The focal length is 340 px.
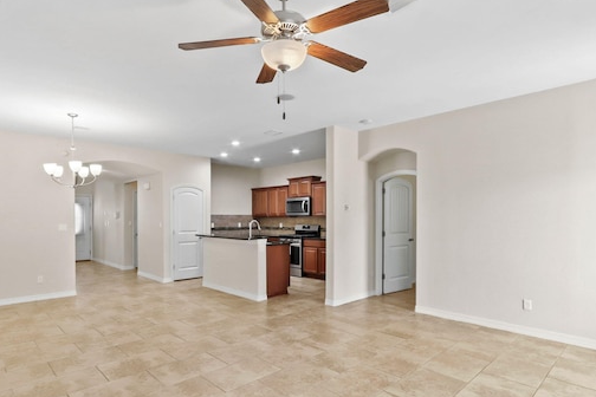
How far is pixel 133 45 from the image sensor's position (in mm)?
2748

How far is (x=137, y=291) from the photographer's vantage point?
6.18m

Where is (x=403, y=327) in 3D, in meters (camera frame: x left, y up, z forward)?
(-1.29, -1.60, 4.23)

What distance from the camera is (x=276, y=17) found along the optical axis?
198 centimetres

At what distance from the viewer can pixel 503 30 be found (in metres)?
2.71

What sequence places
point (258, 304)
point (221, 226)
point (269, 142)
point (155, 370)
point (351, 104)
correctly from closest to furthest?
point (155, 370)
point (351, 104)
point (258, 304)
point (269, 142)
point (221, 226)

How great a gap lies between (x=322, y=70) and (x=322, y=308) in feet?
11.0

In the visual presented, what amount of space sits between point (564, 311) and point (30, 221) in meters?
7.48

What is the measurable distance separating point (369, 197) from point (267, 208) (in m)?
4.14

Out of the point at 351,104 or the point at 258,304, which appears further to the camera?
the point at 258,304

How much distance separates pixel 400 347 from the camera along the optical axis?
3.58m

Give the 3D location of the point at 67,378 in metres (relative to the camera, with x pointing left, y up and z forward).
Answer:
(1.97, -1.54, 2.78)

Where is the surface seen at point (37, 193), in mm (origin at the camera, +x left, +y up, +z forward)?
(4302, 83, 5493)

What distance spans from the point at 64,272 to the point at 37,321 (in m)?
1.56

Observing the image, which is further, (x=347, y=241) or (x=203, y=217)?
(x=203, y=217)

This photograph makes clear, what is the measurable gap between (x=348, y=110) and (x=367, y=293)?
3.04 m

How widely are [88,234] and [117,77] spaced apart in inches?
349

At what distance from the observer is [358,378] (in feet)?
9.43

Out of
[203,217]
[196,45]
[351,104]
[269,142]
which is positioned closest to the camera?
[196,45]

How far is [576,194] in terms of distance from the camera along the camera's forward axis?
380cm

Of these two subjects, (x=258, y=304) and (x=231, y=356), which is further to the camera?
(x=258, y=304)

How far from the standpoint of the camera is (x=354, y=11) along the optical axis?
72.8 inches

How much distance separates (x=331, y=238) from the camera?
5.28m
